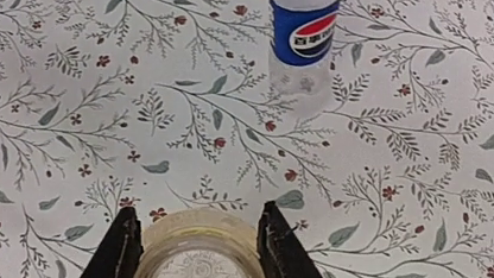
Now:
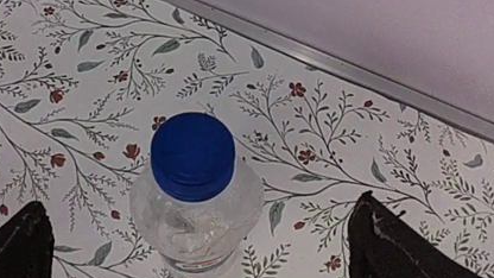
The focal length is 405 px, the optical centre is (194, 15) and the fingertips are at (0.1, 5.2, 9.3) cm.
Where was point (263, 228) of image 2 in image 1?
[346, 61]
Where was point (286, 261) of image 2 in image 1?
[367, 87]
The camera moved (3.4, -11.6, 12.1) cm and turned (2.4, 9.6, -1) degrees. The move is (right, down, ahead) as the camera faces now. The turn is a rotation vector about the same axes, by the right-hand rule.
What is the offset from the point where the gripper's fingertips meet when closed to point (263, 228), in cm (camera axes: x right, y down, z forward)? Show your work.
Match in image 1: (346, 61)
Lens distortion: too large to triangulate
Depth by eye ≈ 31.9 cm
Right of the camera ≈ 6.0 cm
Down from the camera ≈ 18.7 cm
Offset = (right, down, depth) - fingertips = (6.0, 18.7, 31.9) - (0.1, 5.2, 9.3) = (5.9, 13.5, 22.6) cm
Between the fingers? no
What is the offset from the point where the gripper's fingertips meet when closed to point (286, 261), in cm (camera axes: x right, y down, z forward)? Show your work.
Match in image 1: (367, 87)
Lens distortion: too large to triangulate
Depth by eye ≈ 29.7 cm
Right of the camera ≈ 7.9 cm
Down from the camera ≈ 21.1 cm
Offset = (right, down, depth) - fingertips = (7.9, 21.1, 29.7) - (0.1, 5.2, 9.3) = (7.8, 15.9, 20.4) cm
Between the fingers? no
